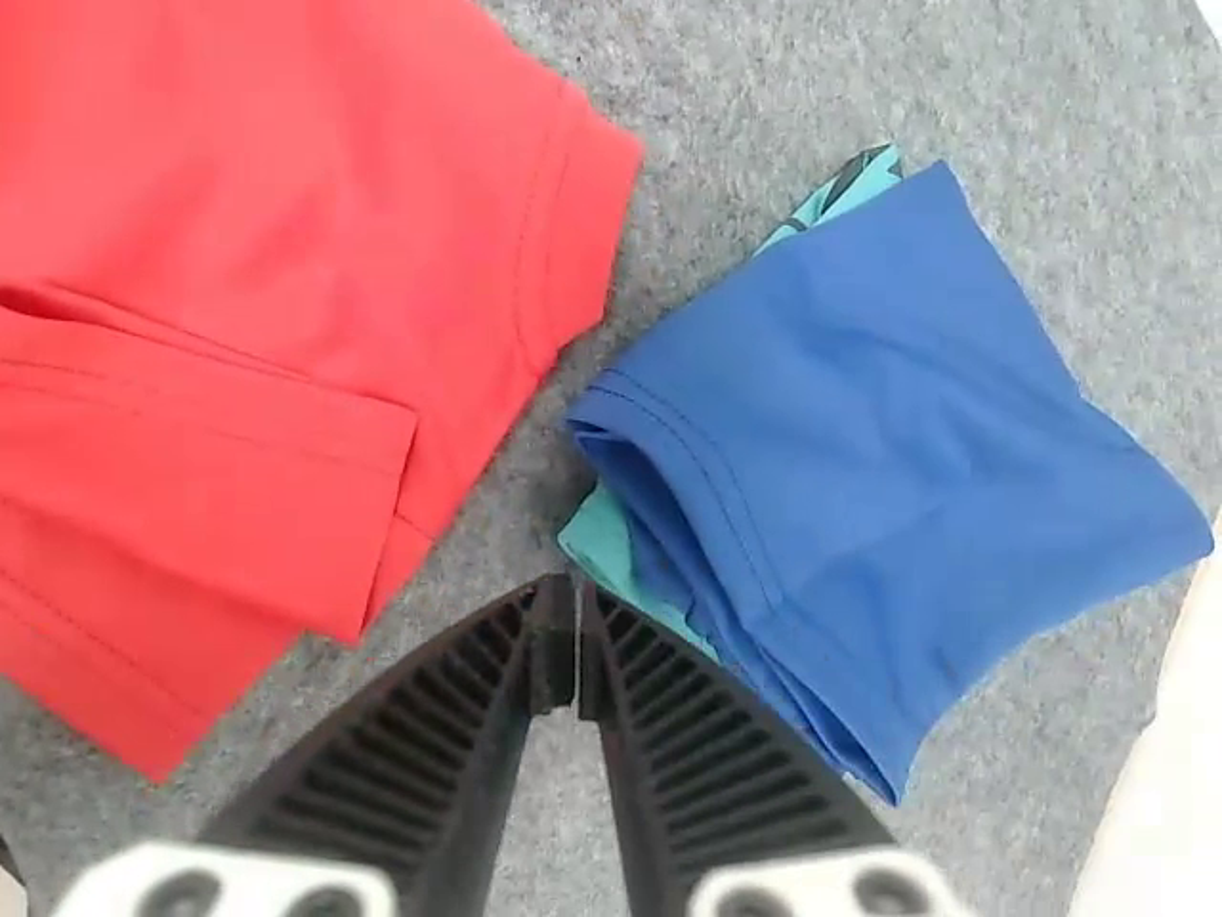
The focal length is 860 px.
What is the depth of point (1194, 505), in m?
0.272
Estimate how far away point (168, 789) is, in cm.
21.4
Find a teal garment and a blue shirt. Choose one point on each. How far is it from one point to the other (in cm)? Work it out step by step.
Teal garment: at (841, 193), depth ≈ 28.9 cm
Blue shirt: at (900, 480), depth ≈ 26.7 cm
Offset in the image plane ≈ 9.6 cm
Depth offset = 28.9 − 26.7 = 2.2 cm
Distance = √(offset in the image plane² + depth offset²) = √(9.6² + 2.2²) = 9.8 cm
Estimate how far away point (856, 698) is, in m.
0.246
